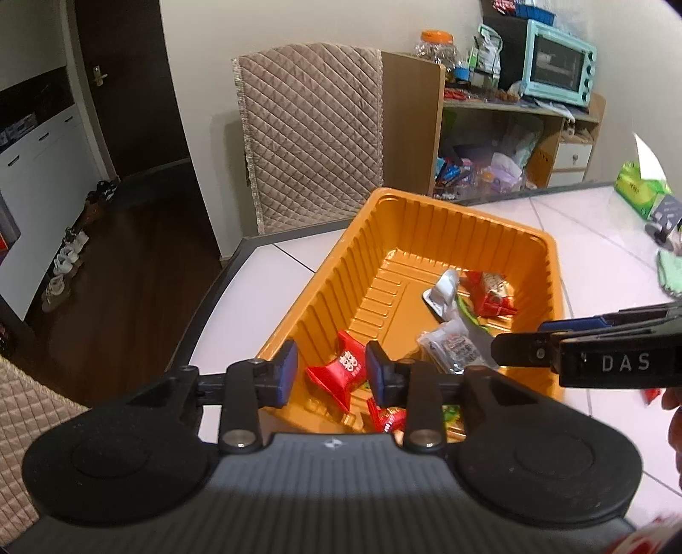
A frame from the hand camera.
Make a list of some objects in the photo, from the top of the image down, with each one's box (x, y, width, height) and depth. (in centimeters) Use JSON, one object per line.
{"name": "dark brown door", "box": [75, 0, 114, 178], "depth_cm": 160.7}
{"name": "plastic jar", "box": [416, 30, 41, 52], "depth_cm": 82.2}
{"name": "beige quilted chair", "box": [233, 43, 150, 191], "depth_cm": 85.2}
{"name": "shoe", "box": [96, 180, 22, 23], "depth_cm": 207.9}
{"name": "orange plastic basket", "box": [258, 188, 305, 245], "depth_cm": 33.3}
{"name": "shoe", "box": [77, 192, 27, 35], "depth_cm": 186.6}
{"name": "shoe", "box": [64, 228, 25, 26], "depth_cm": 160.3}
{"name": "shoe", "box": [60, 245, 23, 24], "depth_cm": 150.2}
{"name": "shoe", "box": [54, 252, 23, 25], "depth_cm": 141.0}
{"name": "red candy", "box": [465, 271, 52, 46], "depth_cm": 28.3}
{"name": "clear plastic snack packet", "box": [417, 317, 70, 57], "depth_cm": 23.3}
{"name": "red candy", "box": [306, 331, 61, 82], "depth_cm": 22.9}
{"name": "red candy", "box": [367, 398, 40, 35], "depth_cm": 20.8}

